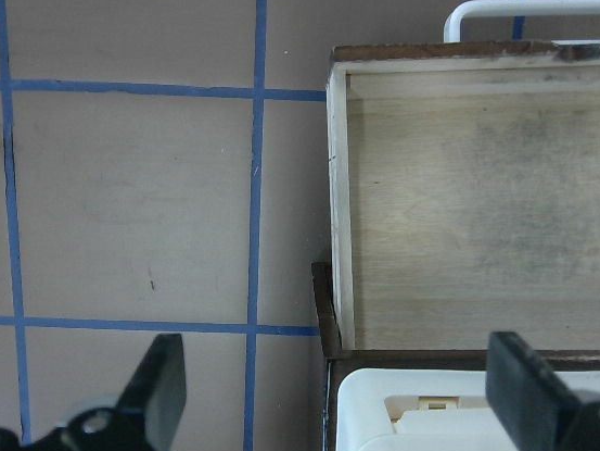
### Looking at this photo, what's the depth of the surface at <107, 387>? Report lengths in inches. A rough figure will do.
21in.

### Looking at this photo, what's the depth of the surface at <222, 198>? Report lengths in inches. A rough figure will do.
20in.

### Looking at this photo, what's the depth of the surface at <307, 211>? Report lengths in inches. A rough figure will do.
20in.

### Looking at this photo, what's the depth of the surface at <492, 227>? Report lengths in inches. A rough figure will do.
15in.

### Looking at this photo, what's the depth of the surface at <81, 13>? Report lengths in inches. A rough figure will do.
18in.

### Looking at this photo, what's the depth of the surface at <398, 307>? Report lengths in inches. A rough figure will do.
15in.

